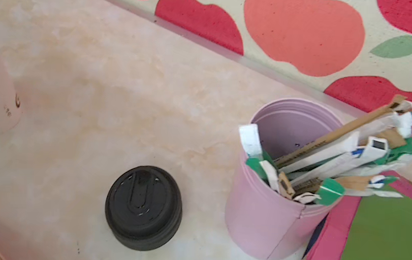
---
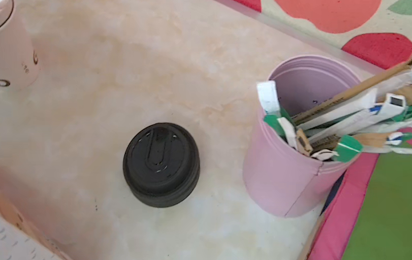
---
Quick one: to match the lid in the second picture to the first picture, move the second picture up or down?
Down.
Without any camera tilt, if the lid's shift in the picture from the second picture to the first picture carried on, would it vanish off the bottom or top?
Bottom.
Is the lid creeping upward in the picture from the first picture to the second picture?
Yes.
